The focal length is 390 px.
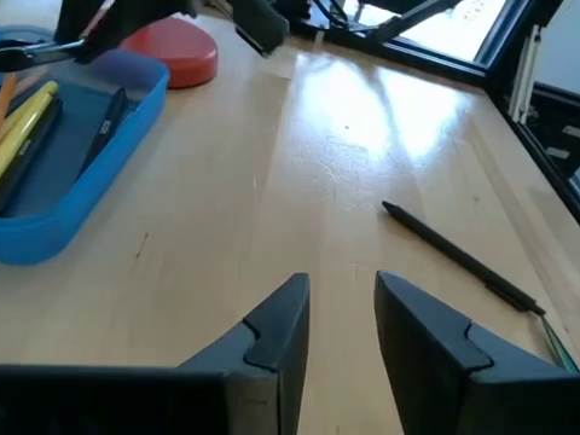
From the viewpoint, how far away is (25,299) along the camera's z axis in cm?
19.4

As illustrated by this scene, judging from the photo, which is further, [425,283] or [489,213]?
[489,213]

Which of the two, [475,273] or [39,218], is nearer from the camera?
[39,218]

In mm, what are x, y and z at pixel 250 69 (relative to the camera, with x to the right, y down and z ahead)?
(-48, -179, 475)

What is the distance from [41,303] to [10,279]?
0.075ft

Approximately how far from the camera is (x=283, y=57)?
52.9 cm

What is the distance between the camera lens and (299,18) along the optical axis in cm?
60.0

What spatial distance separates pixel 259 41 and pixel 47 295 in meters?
0.181

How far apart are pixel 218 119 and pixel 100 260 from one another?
0.194m

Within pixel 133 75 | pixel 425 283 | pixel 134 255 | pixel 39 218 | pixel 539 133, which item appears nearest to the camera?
pixel 39 218

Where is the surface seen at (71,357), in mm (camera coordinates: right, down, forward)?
(-101, 65, 180)

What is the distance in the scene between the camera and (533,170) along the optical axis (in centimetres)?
47.3

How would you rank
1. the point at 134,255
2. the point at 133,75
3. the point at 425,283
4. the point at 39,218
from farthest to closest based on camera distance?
the point at 133,75
the point at 425,283
the point at 134,255
the point at 39,218

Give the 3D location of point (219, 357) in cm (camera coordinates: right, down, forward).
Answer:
(-1.1, 2.2, 6.1)

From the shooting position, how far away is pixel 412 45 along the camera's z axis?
25.87 inches

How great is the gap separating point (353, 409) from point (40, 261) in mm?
183

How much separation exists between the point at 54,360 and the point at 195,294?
0.073 meters

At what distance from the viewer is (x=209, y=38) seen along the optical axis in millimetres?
442

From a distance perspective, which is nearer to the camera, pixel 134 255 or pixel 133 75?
pixel 134 255

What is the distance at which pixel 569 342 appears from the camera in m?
0.272

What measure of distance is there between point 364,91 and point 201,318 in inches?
15.90

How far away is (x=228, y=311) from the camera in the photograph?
0.721 ft

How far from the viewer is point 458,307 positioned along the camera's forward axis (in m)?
0.270
